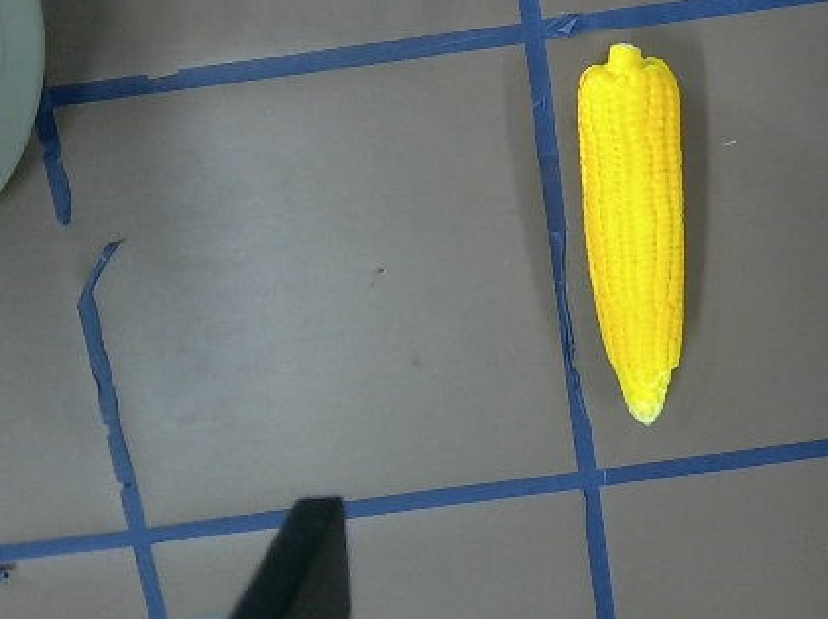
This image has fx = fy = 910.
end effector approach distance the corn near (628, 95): 26 cm
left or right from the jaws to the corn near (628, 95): right
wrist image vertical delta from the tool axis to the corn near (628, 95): up: 7 cm
